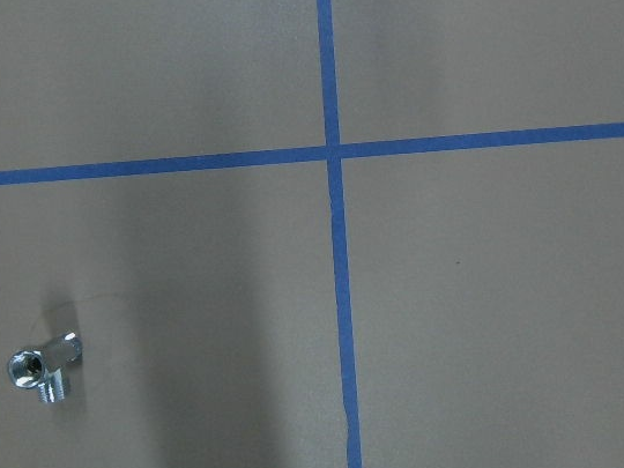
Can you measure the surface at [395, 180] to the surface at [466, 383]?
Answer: 0.152 metres
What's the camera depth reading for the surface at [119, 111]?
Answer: 0.379 metres
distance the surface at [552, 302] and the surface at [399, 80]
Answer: 0.190 metres
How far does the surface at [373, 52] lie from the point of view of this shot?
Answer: 0.374 metres
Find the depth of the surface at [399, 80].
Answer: 0.375 metres
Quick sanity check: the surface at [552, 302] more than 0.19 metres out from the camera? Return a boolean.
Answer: true
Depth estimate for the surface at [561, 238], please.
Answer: 0.380 metres
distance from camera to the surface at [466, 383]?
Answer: 0.386 metres
